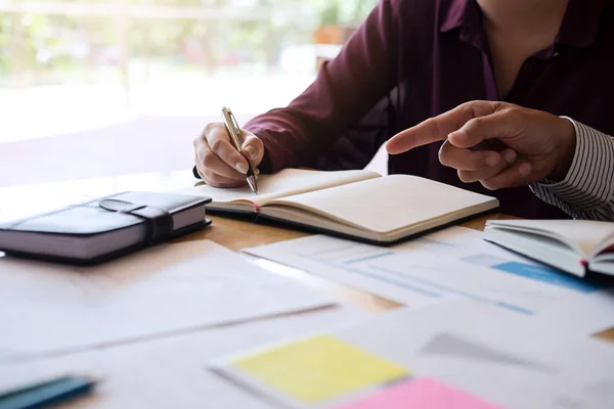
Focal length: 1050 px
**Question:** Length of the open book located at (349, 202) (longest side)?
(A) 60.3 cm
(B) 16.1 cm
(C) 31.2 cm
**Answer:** (C)

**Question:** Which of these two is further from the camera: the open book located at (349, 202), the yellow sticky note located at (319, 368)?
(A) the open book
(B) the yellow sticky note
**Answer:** (A)

